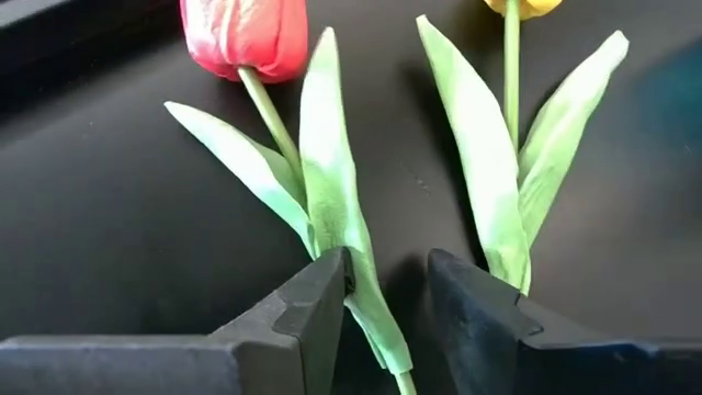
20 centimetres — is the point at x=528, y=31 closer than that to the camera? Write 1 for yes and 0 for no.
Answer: 1
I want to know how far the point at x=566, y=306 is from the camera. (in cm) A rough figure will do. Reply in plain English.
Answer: The point at x=566, y=306 sits about 11 centimetres away.
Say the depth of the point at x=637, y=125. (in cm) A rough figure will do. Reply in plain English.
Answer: It's about 12 centimetres away.
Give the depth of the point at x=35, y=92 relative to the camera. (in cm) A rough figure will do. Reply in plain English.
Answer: 10 centimetres.
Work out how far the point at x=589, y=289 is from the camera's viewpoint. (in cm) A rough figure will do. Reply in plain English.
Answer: Looks like 11 centimetres.
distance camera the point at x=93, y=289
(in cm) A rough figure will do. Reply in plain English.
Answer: Somewhere near 9 centimetres.
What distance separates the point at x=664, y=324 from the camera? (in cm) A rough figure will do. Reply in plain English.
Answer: I'd estimate 11 centimetres.
